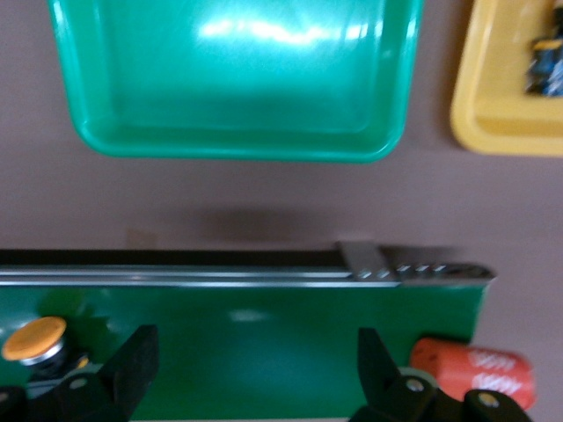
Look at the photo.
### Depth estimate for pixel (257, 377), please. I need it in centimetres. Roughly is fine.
30

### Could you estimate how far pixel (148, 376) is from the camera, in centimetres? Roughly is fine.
14

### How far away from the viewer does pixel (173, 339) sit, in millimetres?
278

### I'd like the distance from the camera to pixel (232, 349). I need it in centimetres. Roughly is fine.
28

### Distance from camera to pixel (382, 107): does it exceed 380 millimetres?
No.

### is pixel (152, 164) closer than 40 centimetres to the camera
Yes.

